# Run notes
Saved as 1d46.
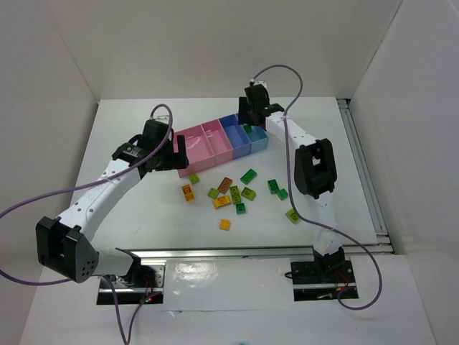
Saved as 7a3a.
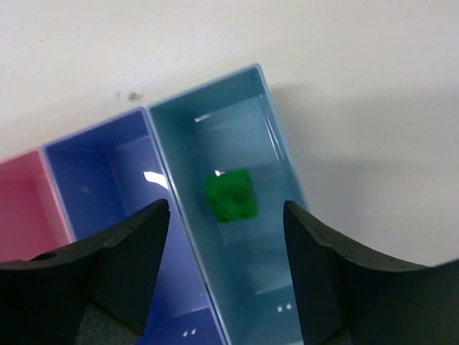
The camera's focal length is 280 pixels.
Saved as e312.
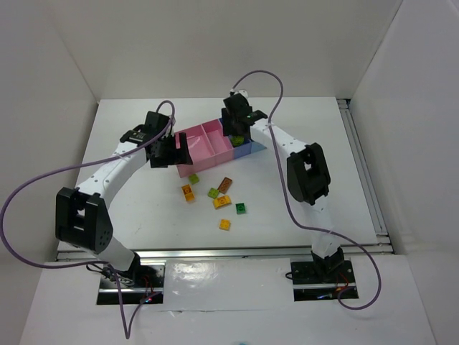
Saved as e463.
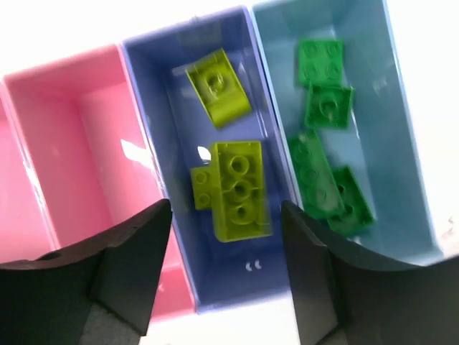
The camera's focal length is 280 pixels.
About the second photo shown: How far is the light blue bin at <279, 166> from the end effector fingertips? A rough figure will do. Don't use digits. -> ten centimetres
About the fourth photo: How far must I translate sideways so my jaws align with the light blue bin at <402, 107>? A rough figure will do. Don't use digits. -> right by ten centimetres
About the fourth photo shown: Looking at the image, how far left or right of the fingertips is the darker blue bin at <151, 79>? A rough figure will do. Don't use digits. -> left by five centimetres
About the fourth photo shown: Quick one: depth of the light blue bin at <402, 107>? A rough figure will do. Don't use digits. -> sixteen centimetres
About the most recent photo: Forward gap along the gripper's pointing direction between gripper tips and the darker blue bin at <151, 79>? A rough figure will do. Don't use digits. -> nine centimetres
